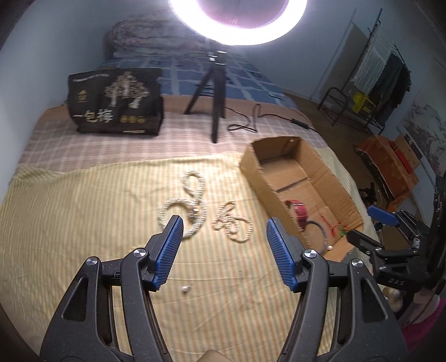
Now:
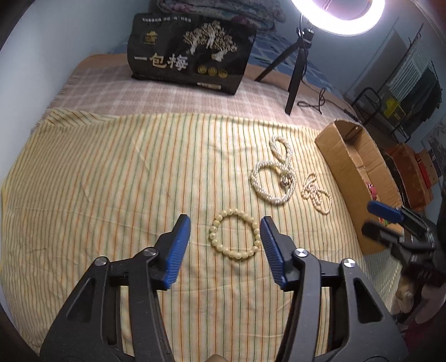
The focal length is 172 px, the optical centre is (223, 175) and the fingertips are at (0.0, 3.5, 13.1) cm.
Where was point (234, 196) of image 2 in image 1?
[143, 234]
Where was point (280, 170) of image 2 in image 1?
[189, 204]
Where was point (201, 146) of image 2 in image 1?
[119, 193]
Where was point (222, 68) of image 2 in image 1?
[139, 114]
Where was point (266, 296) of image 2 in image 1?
[177, 317]
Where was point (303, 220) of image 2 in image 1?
[212, 251]
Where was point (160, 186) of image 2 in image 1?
[91, 228]
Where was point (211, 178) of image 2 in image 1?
[126, 220]
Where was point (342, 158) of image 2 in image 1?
[259, 181]
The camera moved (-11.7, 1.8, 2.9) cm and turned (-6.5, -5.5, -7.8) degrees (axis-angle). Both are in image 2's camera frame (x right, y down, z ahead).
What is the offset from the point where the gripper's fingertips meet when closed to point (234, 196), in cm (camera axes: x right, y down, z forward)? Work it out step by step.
Match in image 1: (143, 234)
Lens distortion: too large to triangulate
Depth by eye ≈ 21.1 cm
Right of the camera = (x - centre x) · depth / focal length = (234 - 223) · 21.1 / 172 = 1.3 cm
Down from the camera = (y - centre y) · depth / focal length = (196 - 175) · 21.1 / 172 = 2.6 cm
From the fingertips = (right, down, depth) - fingertips = (1.3, 2.6, 21.1) - (0.0, 3.5, 13.1) = (1.3, -0.9, 8.0) cm
Would closing now pinch that exact spot? no
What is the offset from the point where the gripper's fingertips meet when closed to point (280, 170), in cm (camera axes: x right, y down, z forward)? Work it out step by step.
Match in image 1: (189, 204)
Lens distortion: small
With the camera's turn undone = (189, 204) rotated by (6.5, 5.5, 7.8) degrees = (204, 180)
Shift in x = 204 - 280 = -76 px
Pixels from centre = 204 - 223 = -19 px
Depth = (focal length · move right - pixels from centre · move ahead) / shift = (172 · (-11.7) - (-19) · 2.9) / (-76) = (-2012.4 - (-55.1)) / (-76) = -1957.3 / (-76) = 25.8 cm
Right of the camera ≈ 8.9 cm
Down from the camera ≈ -0.9 cm
From the fingertips = (right, down, depth) - fingertips = (8.9, -0.9, 25.8) - (0.0, 3.5, 13.1) = (8.9, -4.4, 12.7) cm
Would closing now pinch that exact spot? no
